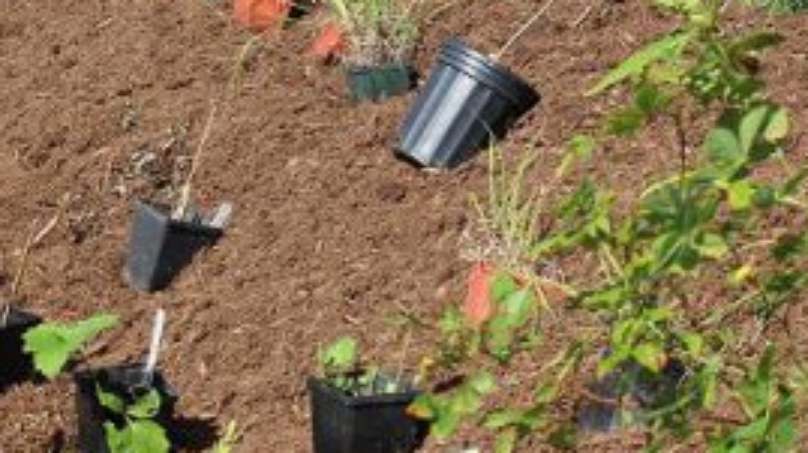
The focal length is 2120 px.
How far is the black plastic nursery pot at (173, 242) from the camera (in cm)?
640.6
